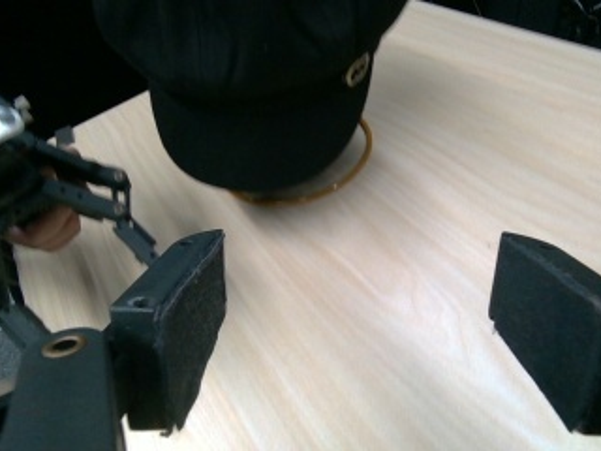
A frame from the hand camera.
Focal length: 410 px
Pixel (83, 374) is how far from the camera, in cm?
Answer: 5.8
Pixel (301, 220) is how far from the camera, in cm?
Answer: 34.6
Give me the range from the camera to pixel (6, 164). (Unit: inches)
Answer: 9.7
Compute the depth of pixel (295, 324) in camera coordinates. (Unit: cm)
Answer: 28.4
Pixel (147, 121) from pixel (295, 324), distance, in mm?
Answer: 363
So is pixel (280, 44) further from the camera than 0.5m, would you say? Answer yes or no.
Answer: No
